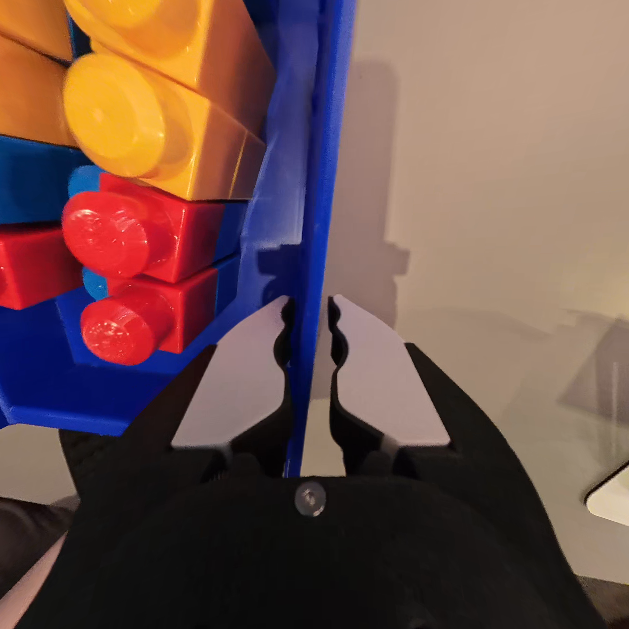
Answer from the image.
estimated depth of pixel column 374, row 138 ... 14.9 cm.
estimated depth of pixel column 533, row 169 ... 15.0 cm.
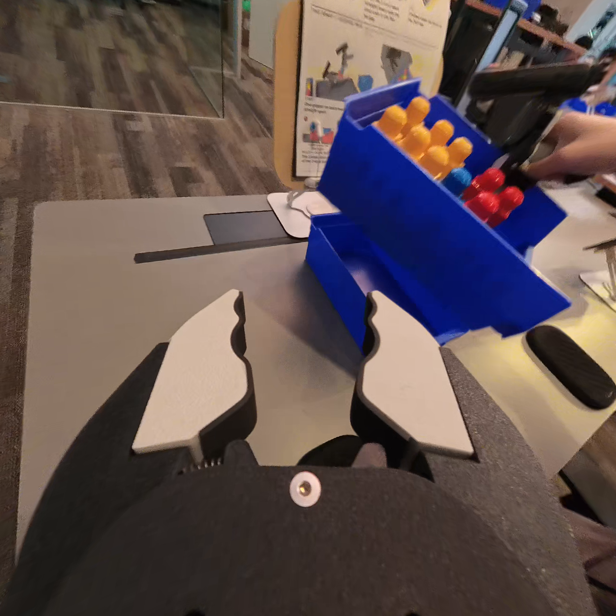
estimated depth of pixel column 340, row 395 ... 40.0 cm.
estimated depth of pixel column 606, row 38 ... 458.9 cm.
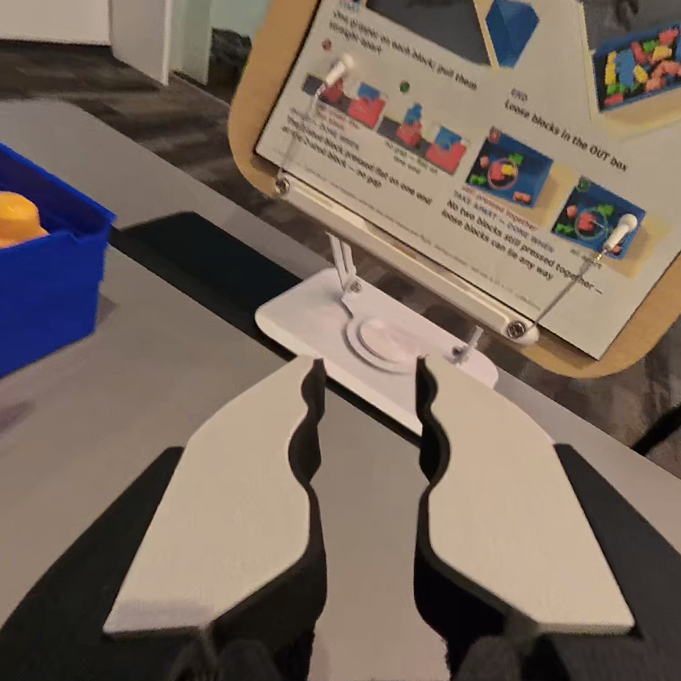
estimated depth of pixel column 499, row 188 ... 31.4 cm.
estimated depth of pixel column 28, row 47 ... 292.8 cm.
